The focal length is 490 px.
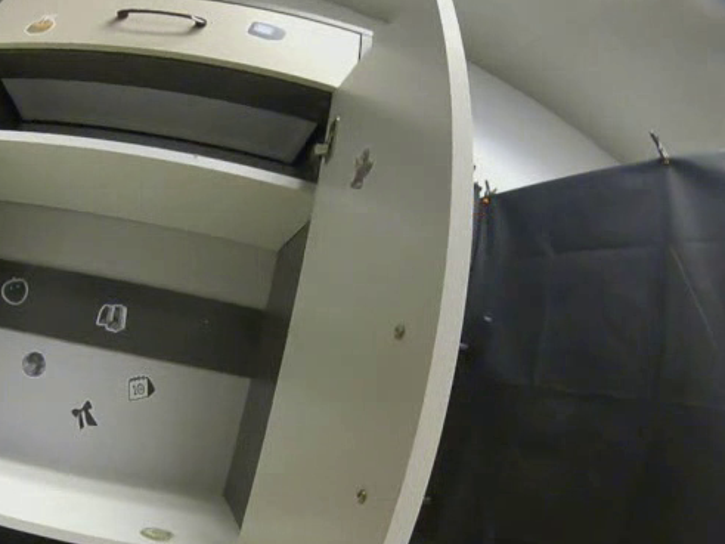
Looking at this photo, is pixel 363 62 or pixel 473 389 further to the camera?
pixel 473 389

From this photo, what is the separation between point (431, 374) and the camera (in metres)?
0.216

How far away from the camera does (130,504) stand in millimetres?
432

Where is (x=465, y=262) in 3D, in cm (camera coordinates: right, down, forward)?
(5.3, -0.7, 23.9)

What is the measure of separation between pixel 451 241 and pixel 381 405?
103 millimetres

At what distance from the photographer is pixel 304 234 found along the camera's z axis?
588mm

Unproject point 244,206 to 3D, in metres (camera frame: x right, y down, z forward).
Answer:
(-0.139, -0.094, 0.569)

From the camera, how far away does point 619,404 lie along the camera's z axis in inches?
33.94

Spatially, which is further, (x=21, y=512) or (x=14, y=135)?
(x=14, y=135)

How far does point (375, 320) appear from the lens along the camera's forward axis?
0.936ft

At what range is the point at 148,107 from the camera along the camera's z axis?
2.027ft

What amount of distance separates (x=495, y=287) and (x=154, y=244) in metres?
1.002

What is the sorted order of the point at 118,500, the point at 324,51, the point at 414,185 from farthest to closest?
the point at 324,51 → the point at 118,500 → the point at 414,185

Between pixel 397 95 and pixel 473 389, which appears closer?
pixel 397 95

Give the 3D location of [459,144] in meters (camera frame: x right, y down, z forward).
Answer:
(0.059, -0.084, 0.261)

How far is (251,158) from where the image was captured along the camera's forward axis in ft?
2.520

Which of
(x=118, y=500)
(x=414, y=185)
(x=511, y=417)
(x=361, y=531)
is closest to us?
(x=361, y=531)

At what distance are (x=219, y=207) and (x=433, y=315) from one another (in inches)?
16.71

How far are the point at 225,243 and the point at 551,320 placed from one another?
83.2 centimetres

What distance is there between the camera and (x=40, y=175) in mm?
491

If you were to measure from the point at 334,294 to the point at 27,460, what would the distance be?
498 millimetres

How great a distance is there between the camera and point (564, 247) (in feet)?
3.939

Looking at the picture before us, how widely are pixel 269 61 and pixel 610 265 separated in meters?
0.900
